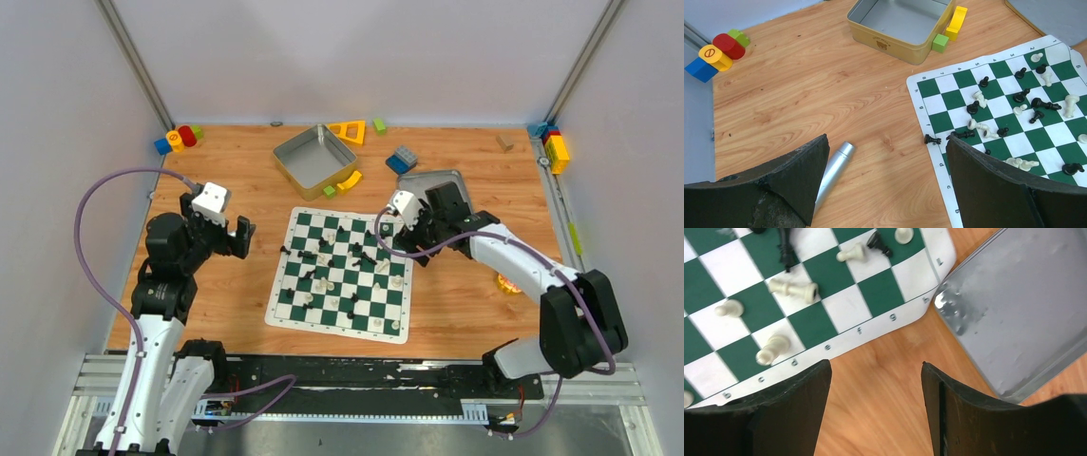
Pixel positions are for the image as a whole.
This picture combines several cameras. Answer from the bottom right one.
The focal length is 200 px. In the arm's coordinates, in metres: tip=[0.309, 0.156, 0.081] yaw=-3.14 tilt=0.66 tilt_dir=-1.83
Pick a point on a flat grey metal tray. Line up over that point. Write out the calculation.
Flat grey metal tray: at (1017, 314)
Going straight down, the gripper lands at: (865, 343)
Error right in the image ≈ 0.170 m
Error up in the image ≈ 0.026 m
Image right, in the arm's axes = (cos(yaw), sin(yaw)) = (cos(-3.14), sin(-3.14)) = (-1.000, -0.002)
Image up, in the arm's axes = (-sin(yaw), cos(yaw)) = (0.002, -1.000)
Move = error right × image right + error up × image up = 0.170 × (-1.000, -0.002) + 0.026 × (0.002, -1.000) = (-0.170, -0.026) m
Goal = tip + move = (0.309, 0.156) + (-0.170, -0.026) = (0.139, 0.130) m
Length of the move = √((-0.170)² + (-0.026)²) = 0.172 m
Lined up before the move (within 0.02 m)? 0.172 ≥ 0.02, so no
